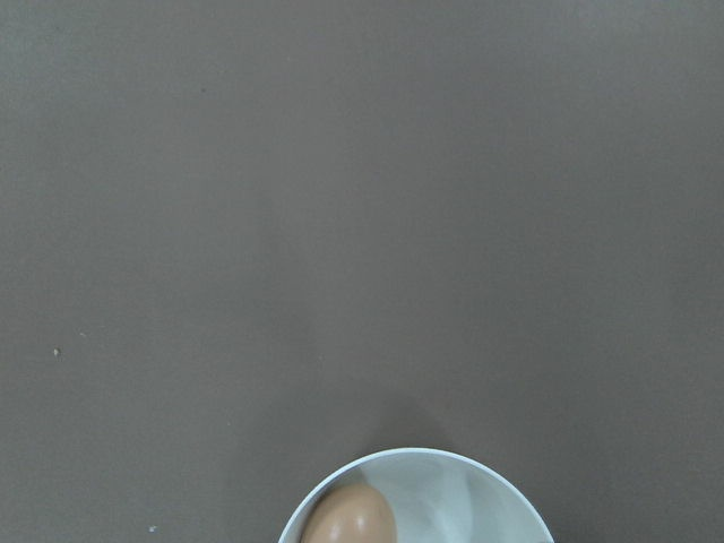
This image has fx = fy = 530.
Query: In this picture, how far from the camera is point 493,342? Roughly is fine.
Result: Around 26 centimetres.
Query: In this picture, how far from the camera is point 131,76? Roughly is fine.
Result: Around 28 centimetres.
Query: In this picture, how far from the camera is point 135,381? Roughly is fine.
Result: Around 27 centimetres.
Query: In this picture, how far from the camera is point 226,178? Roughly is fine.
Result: Around 27 centimetres.
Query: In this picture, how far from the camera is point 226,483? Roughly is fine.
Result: Around 26 centimetres.
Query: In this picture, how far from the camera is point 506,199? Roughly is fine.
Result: Around 27 centimetres.
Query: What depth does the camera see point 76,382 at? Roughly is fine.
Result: Close to 27 centimetres.
